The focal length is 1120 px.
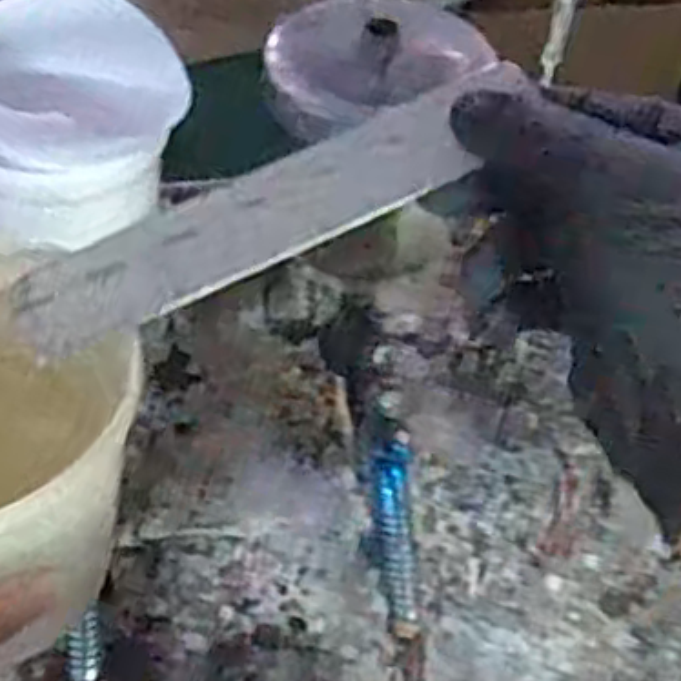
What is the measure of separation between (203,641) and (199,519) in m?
0.084

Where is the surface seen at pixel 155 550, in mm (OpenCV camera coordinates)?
(-111, 126, 677)

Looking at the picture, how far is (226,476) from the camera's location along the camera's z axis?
2.348 feet

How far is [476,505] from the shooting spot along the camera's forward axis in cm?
71.8

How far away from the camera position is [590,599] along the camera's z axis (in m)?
0.680

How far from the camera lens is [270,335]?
30.82 inches

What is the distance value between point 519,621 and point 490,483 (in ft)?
0.299

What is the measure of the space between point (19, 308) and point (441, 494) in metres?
0.427

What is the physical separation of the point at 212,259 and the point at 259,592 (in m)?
0.370

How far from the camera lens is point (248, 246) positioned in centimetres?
34.5

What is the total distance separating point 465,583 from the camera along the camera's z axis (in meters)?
0.687

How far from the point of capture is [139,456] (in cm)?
71.6

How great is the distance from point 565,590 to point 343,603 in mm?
133

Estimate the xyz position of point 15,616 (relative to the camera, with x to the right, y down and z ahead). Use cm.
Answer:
(-10.3, 8.7, 35.5)

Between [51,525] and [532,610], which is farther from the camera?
[532,610]

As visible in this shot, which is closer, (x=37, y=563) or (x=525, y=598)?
(x=37, y=563)

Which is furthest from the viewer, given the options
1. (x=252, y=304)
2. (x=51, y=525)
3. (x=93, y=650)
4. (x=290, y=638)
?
(x=252, y=304)

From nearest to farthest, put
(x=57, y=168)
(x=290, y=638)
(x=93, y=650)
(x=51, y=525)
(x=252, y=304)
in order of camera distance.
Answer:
(x=51, y=525)
(x=57, y=168)
(x=93, y=650)
(x=290, y=638)
(x=252, y=304)

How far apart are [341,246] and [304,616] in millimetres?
252

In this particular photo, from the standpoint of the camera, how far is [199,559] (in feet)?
2.222

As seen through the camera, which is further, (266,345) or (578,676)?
(266,345)

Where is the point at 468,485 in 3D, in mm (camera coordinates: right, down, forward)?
(81, 92, 726)

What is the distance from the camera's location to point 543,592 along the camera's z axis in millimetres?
685
